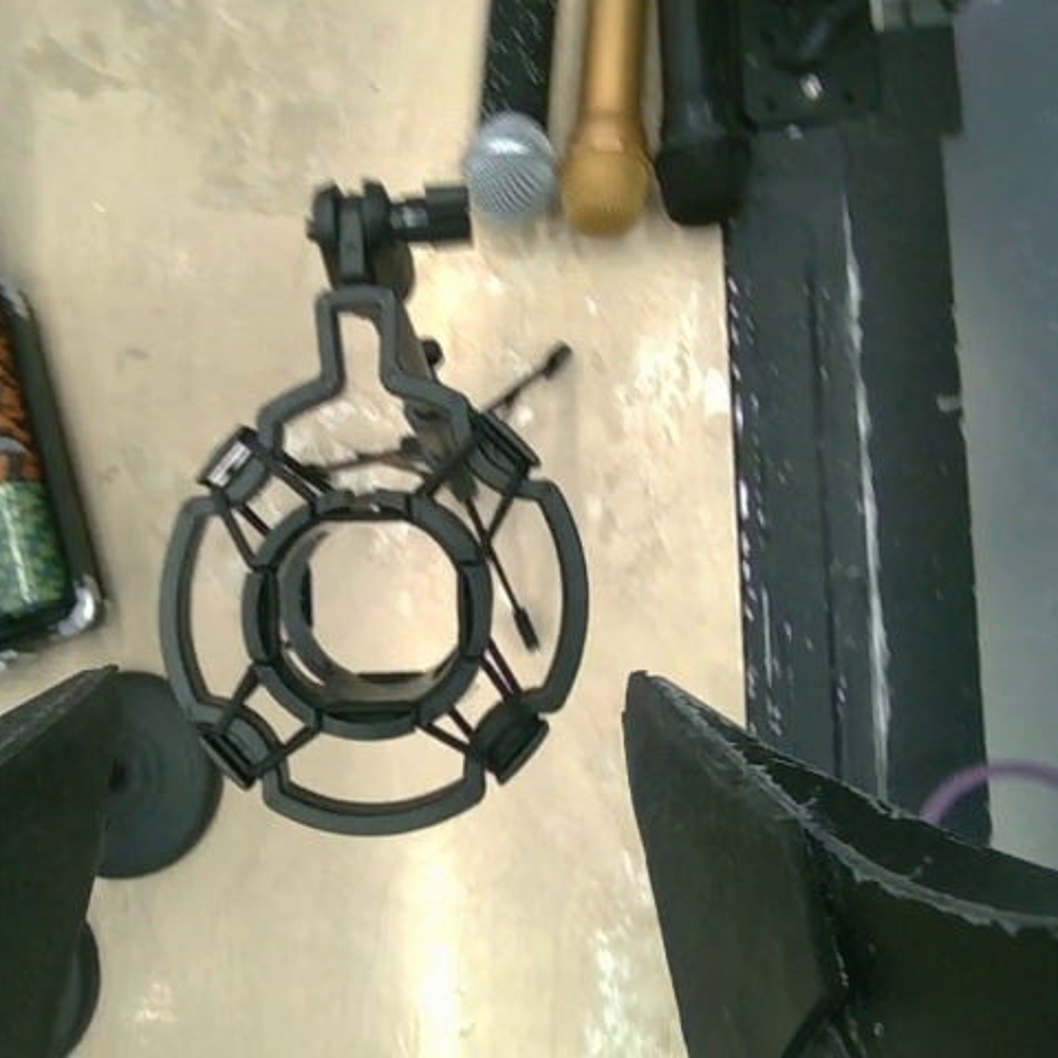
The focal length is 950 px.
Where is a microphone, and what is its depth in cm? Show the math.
Pixel: (702, 159)
Edge pixels: (662, 113), (737, 113)
Size in pixels = 737 - 662 = 75 px
Real size ~ 3.7 cm
Distance = focal length * real size / size in pixels = 950 * 3.7 / 75 = 46.9 cm
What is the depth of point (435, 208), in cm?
20.5
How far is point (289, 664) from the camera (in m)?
0.205
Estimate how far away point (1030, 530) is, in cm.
46.4
